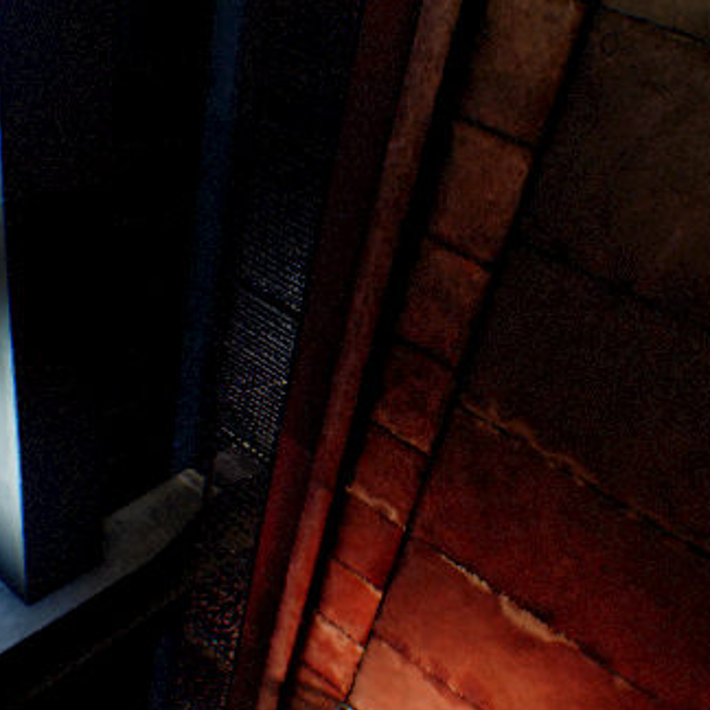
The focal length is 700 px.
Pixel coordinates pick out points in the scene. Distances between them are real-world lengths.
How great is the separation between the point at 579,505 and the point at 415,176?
3753 mm

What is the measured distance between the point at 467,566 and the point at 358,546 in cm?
169

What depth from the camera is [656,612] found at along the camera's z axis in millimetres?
6849

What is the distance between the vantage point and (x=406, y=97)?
6.75 m

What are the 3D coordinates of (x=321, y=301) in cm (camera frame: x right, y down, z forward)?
(-35, -63, 870)

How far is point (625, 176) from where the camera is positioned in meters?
5.86

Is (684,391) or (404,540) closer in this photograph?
(684,391)

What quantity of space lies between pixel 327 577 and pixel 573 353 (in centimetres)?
523

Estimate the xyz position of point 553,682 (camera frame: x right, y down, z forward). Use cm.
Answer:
(242, 397, 800)

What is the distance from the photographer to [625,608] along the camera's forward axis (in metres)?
7.07

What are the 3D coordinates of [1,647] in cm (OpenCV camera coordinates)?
(-809, 688, 1715)

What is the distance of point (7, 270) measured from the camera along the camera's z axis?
1361 centimetres

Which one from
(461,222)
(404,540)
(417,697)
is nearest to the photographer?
(461,222)

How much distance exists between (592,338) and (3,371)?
12.5 meters

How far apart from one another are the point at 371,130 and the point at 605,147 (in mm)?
2607

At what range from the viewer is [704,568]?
20.9ft

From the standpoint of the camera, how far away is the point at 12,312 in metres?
14.0

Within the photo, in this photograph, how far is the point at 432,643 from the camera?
357 inches

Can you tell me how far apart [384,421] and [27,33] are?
8592mm

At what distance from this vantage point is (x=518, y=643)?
815 centimetres

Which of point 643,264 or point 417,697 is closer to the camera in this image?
point 643,264

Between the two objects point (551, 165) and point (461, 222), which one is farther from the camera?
point (461, 222)

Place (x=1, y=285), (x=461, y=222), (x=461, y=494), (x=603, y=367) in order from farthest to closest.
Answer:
(x=1, y=285), (x=461, y=494), (x=461, y=222), (x=603, y=367)
